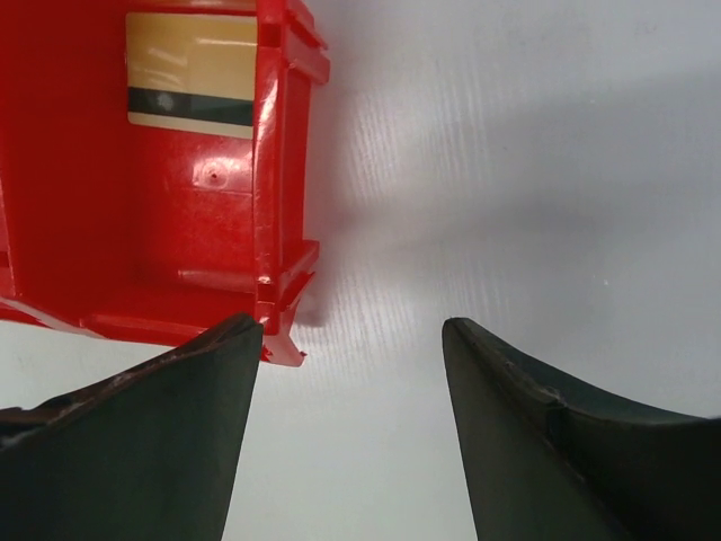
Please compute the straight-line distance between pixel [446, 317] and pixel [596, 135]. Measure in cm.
Around 12.3 cm.
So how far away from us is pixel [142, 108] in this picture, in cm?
23.5 cm.
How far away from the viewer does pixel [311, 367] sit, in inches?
Approximately 10.7 in.
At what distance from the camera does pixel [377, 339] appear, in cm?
Pixel [377, 339] sits about 26.2 cm away.
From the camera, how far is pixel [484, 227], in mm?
Looks like 241 mm.
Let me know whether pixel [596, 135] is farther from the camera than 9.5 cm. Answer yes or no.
Yes.
